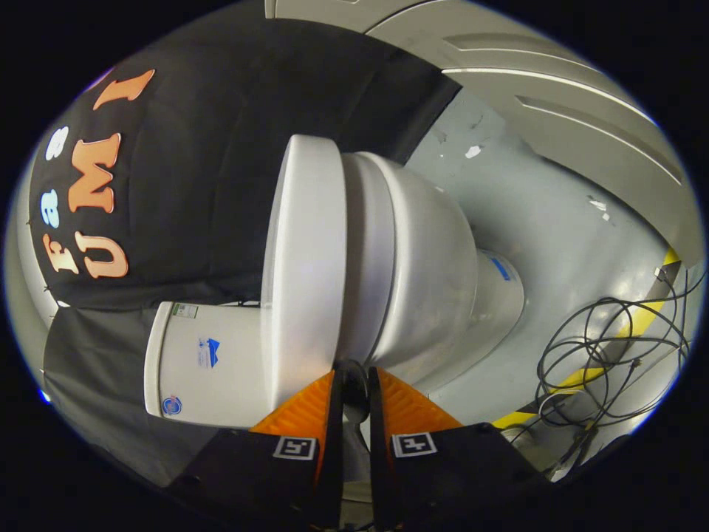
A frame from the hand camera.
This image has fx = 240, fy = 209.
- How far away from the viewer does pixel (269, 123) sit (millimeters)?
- 683 mm
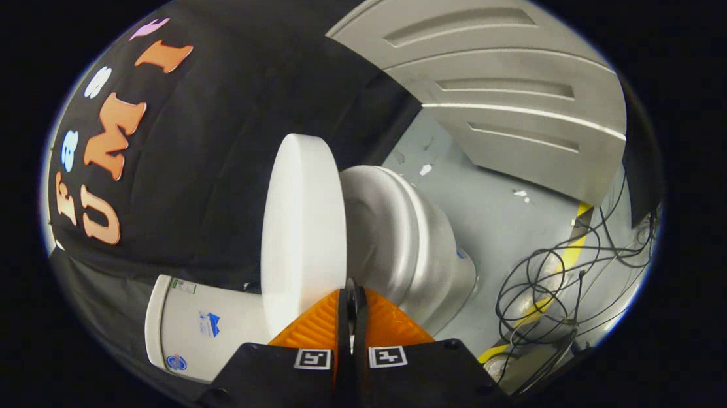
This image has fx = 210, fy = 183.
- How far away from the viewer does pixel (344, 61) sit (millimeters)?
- 803 mm
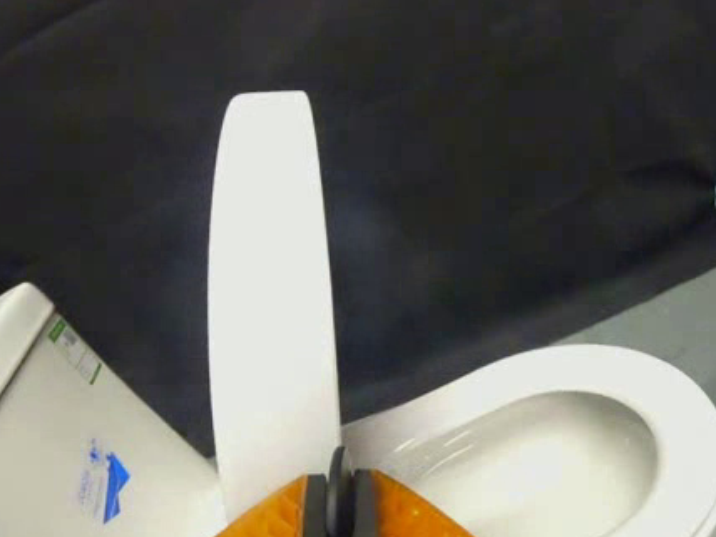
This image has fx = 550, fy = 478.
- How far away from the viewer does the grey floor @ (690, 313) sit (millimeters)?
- 1114 mm
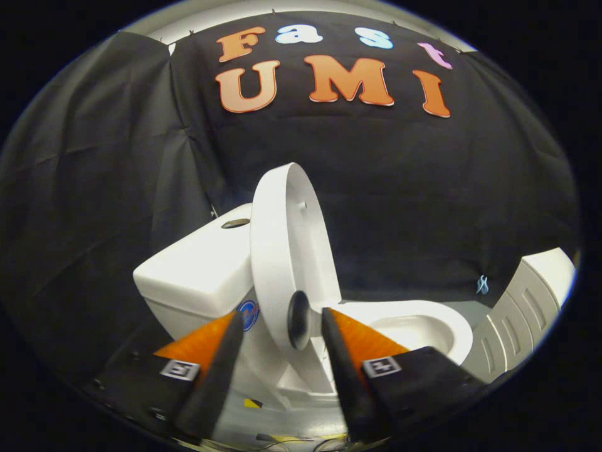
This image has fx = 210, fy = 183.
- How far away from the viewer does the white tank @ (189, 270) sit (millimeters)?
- 210 mm
